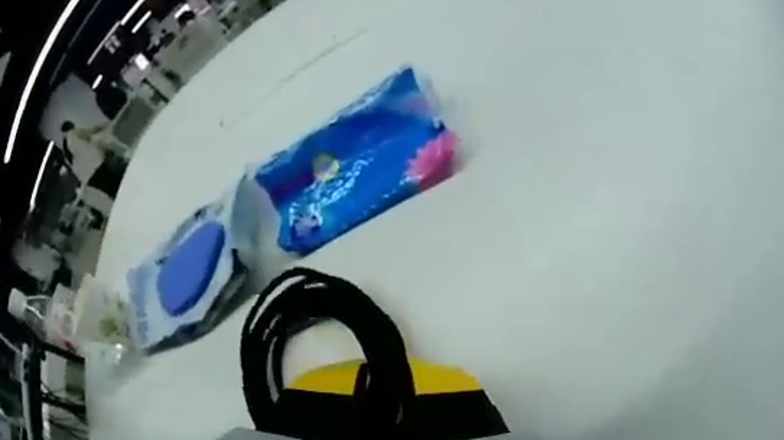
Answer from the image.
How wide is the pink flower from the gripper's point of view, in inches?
roughly 0.9in
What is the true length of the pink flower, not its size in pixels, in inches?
It comes to about 1.3in.
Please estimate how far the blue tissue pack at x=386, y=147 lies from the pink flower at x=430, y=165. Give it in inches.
My estimate is 1.5in.
